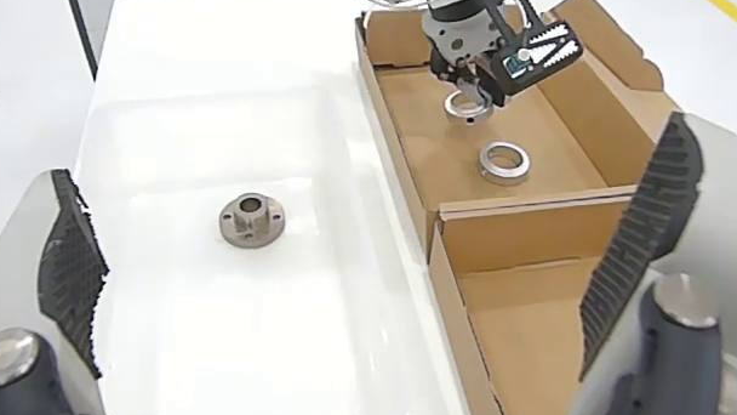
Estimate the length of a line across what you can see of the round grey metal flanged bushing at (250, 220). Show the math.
Actual span ~ 5.4 cm
Endpoints: (220, 220), (284, 220)
Span in the image = 284 - 220 = 64 px
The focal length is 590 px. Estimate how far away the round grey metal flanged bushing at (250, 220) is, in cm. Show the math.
Depth = focal length * actual span / span in the image = 590 * 5.4 / 64 = 49.8 cm
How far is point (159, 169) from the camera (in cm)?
55.8
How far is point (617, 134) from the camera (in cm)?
57.1
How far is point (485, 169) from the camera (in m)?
0.565
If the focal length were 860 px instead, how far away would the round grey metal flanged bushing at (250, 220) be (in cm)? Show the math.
Depth = focal length * actual span / span in the image = 860 * 5.4 / 64 = 72.6 cm
